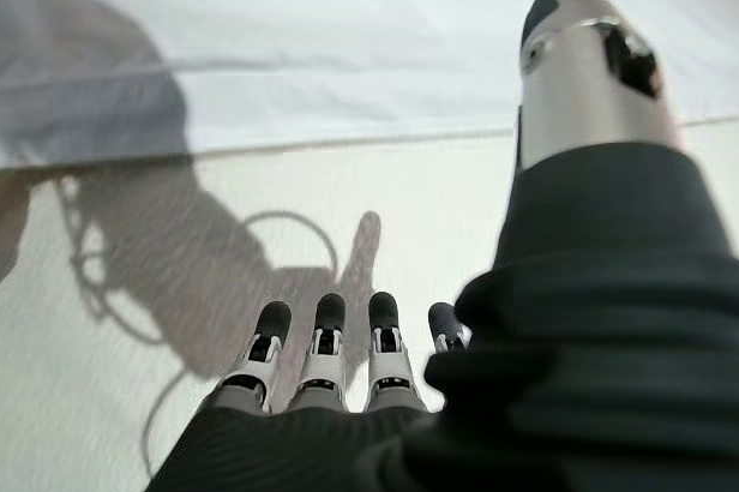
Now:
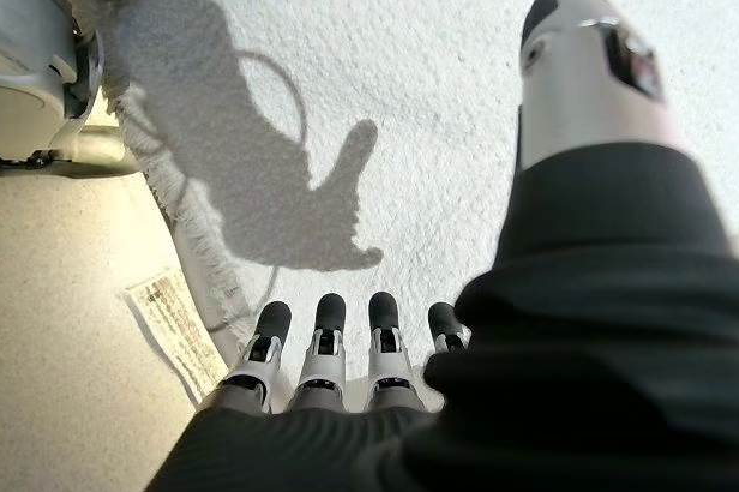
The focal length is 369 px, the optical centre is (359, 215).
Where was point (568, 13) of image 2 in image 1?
on the gripper
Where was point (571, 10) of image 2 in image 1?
on the gripper
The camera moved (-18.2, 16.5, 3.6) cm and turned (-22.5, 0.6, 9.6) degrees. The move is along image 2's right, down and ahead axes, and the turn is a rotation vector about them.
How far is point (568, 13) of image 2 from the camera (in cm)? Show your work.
In image 1: it moves with the camera, so can't triangulate
Estimated depth ≈ 6.8 cm
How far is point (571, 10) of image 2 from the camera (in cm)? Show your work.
In image 1: it moves with the camera, so can't triangulate
Estimated depth ≈ 6.8 cm
